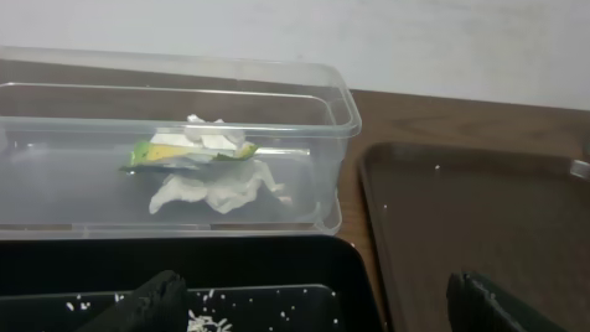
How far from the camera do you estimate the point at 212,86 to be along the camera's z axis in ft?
1.292

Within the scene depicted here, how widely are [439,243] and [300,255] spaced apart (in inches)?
5.26

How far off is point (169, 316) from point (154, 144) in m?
0.220

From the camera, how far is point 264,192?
33.1 centimetres

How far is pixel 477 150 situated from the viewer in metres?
0.456

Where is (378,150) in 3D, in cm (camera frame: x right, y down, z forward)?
(9.2, -1.7, 44.0)

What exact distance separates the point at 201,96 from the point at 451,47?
38.0cm

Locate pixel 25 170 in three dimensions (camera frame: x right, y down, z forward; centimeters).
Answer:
(-19.3, 0.3, 29.7)

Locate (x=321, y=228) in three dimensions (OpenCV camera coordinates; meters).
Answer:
(0.023, 0.052, 0.341)

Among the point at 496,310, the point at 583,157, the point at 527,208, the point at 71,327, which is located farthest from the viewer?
the point at 583,157

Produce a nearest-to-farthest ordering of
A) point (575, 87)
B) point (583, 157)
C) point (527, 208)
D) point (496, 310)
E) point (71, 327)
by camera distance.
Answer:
1. point (496, 310)
2. point (71, 327)
3. point (527, 208)
4. point (583, 157)
5. point (575, 87)

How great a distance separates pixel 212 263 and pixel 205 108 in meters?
0.178

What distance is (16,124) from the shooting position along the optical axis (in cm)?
26.2

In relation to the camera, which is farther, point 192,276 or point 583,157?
point 583,157

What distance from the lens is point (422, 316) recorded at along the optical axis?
28.3 centimetres

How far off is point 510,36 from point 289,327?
1.717ft

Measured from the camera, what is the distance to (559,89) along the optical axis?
1.996ft

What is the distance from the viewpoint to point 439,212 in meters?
0.380

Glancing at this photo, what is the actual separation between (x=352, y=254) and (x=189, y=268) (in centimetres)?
11.2

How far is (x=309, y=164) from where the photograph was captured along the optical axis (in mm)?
312

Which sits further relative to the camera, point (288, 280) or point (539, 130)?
point (539, 130)

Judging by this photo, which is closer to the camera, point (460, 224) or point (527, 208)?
point (460, 224)

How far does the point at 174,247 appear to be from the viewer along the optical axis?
0.274m
